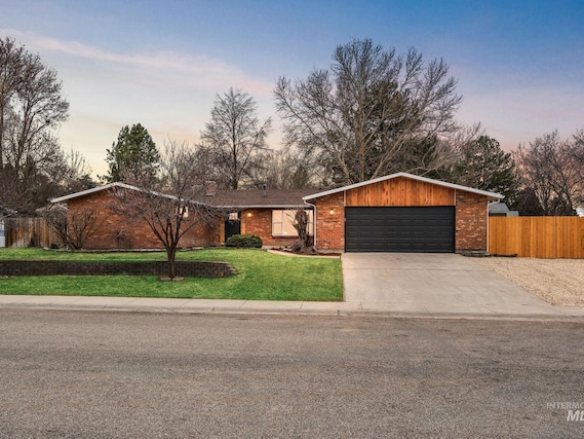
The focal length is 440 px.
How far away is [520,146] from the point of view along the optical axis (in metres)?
39.4

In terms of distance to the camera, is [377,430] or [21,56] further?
[21,56]

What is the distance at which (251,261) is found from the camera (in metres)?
16.3

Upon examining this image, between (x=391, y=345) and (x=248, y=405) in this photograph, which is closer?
(x=248, y=405)

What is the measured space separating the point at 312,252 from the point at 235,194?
451 inches

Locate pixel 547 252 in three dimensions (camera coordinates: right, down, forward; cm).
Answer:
(1154, 148, 1991)

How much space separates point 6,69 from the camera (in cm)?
2982

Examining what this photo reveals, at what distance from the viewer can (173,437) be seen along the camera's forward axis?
3.68 meters

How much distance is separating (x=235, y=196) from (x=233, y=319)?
20.9 metres

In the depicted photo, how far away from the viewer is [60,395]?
4.61 m

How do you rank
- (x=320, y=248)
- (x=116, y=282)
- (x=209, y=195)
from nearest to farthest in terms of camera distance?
(x=116, y=282) → (x=209, y=195) → (x=320, y=248)

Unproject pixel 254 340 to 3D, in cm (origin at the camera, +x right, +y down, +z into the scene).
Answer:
(-63, 201, 733)

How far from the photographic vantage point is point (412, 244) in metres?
21.0

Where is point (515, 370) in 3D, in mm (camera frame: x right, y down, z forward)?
(2897, 1953, 5708)

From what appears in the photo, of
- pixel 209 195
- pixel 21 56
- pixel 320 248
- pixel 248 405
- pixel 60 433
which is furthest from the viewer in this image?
pixel 21 56

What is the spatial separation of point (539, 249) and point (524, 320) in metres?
12.0

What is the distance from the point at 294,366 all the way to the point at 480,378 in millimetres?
2313

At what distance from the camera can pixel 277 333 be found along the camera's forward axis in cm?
793

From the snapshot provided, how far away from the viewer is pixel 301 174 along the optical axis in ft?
143

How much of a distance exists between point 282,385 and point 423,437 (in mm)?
1804

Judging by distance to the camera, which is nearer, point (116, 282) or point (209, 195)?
point (116, 282)

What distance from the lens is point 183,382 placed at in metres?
5.08

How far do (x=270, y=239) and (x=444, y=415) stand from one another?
2401 cm
